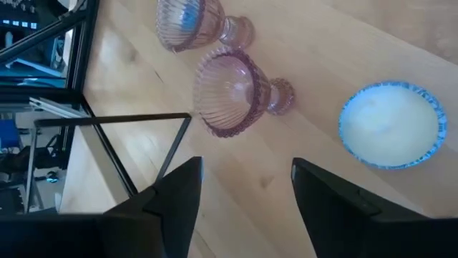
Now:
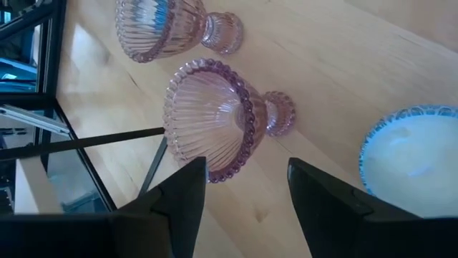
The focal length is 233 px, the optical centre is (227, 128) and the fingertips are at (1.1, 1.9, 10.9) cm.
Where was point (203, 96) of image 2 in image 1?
[223, 76]
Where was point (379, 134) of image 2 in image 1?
[352, 102]
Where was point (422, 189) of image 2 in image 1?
[383, 142]
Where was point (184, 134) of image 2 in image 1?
[206, 105]
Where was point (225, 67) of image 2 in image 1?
[242, 52]
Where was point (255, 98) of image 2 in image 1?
[263, 81]
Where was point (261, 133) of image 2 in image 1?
[264, 107]
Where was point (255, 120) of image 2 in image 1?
[261, 96]
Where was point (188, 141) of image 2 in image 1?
[209, 110]
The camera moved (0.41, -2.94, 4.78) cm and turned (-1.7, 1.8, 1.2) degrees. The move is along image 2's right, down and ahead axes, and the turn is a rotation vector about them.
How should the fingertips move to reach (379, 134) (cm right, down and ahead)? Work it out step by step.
In image 1: (352, 102)
Lens distortion: small
Corrected for the turn = (352, 102) rotated by (1.7, -1.8, -1.2) degrees = (343, 93)
Parallax in y = 93 - 134 = -41 px
Pixels from centre = 93 - 128 = -35 px
Depth = (focal length × move down - pixels from centre × move ahead) / parallax = (233 × (-2.94) - (-35) × 4.78) / (-41) = (-685.02 - (-167.3)) / (-41) = -517.72 / (-41) = 12.6 cm
Right of the camera = (x - centre x) × depth / focal length = (379 - 227) × 12.6 / 233 = 8.2 cm
Down from the camera = (y - centre y) × depth / focal length = (134 - 128) × 12.6 / 233 = 0.3 cm
Offset = (right, down, depth) - fingertips = (8.2, 0.3, 12.6) - (1.1, 1.9, 10.9) = (7.1, -1.6, 1.7) cm
Would the fingertips close on that exact spot? no
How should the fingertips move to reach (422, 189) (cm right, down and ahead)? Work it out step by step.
In image 1: (383, 142)
Lens distortion: small
Corrected for the turn = (383, 142) rotated by (1.7, -1.8, -1.2) degrees = (373, 132)
Parallax in y = 132 - 189 = -57 px
Pixels from centre = 132 - 128 = 4 px
Depth = (focal length × move down - pixels from centre × move ahead) / parallax = (233 × (-2.94) - 4 × 4.78) / (-57) = (-685.02 - 19.12) / (-57) = -704.14 / (-57) = 12.4 cm
Right of the camera = (x - centre x) × depth / focal length = (422 - 227) × 12.4 / 233 = 10.4 cm
Down from the camera = (y - centre y) × depth / focal length = (189 - 128) × 12.4 / 233 = 3.2 cm
Offset = (right, down, depth) - fingertips = (10.4, 3.2, 12.4) - (1.1, 1.9, 10.9) = (9.3, 1.3, 1.5) cm
Would the fingertips close on that exact spot? no
